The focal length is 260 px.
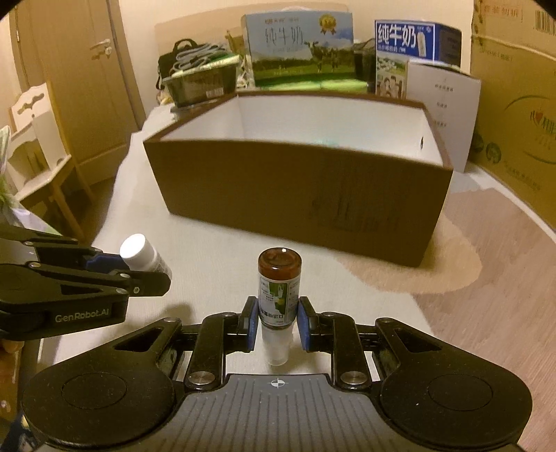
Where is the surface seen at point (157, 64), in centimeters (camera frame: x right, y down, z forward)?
(-77.0, -113.0, 125.5)

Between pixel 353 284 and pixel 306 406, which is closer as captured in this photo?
pixel 306 406

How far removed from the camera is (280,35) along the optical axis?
0.475 metres

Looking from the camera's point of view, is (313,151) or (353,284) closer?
(313,151)

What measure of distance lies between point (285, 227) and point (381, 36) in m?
0.589

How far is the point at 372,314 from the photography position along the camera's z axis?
0.216 meters

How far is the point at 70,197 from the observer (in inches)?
51.76

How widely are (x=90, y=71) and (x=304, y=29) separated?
1.556 m

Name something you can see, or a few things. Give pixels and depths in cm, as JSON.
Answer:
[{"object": "white bottle", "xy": [142, 255], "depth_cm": 16.7}, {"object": "door", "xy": [87, 87], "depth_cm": 115.4}, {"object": "slim brown bottle", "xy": [278, 283], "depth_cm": 11.1}, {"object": "bag", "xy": [167, 62], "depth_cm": 117.4}, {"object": "open brown box", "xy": [295, 194], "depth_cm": 24.5}]

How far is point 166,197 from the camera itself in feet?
1.093

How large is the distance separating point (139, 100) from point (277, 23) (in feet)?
4.525

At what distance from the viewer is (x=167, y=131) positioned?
313 mm

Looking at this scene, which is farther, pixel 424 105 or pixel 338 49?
pixel 338 49

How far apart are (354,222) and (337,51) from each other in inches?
21.54

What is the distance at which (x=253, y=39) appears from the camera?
0.472 metres

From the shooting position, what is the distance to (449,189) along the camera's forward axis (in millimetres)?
342

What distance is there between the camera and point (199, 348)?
0.071 meters

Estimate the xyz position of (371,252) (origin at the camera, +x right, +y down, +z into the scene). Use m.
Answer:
(0.097, 0.013, 0.257)
